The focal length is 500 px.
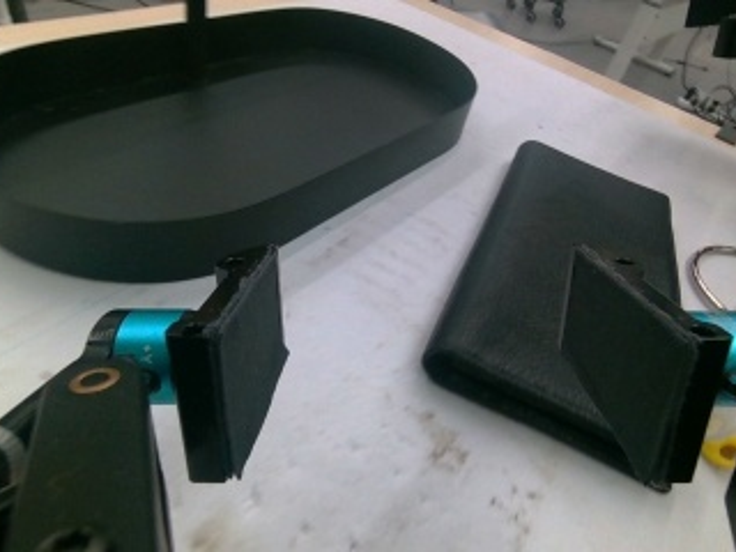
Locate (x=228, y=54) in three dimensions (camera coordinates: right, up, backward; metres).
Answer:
(-0.091, 0.145, -0.328)

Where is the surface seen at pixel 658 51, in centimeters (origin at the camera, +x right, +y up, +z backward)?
(163.7, 126.2, -275.0)

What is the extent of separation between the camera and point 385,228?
0.242 meters

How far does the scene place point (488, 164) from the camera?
30.8 centimetres

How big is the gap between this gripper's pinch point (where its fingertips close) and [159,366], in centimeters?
5.7

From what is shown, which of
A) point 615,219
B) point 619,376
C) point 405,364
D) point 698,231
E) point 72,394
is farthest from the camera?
point 698,231

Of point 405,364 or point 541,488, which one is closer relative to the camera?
point 541,488

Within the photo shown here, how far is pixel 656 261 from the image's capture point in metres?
0.235

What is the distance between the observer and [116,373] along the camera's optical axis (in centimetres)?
6.9

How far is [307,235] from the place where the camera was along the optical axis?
227 mm

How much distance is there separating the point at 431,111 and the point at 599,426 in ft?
0.813

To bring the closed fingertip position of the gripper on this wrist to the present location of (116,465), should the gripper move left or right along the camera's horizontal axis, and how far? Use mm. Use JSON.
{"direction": "left", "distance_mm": 39}

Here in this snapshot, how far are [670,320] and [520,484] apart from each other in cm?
10.5

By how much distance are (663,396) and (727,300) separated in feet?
0.757

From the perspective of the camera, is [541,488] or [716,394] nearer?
[716,394]

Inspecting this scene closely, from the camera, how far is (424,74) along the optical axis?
0.362 metres

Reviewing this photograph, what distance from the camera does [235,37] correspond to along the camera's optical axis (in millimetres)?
327

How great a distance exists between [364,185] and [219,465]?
0.612 ft

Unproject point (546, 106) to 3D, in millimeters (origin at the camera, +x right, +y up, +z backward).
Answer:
(142, 135, -394)

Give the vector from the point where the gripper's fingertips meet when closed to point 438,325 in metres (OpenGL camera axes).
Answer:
(0.014, -0.011, -0.074)

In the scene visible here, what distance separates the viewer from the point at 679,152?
381 mm

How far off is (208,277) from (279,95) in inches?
6.60

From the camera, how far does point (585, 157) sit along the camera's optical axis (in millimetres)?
342

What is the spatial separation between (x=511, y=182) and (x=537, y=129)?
0.120 meters

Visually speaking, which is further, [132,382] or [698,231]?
[698,231]

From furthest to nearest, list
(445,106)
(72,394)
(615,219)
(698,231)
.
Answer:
(445,106) → (698,231) → (615,219) → (72,394)

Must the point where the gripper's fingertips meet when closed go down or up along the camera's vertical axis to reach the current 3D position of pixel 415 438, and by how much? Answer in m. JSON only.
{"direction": "down", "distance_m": 0.047}
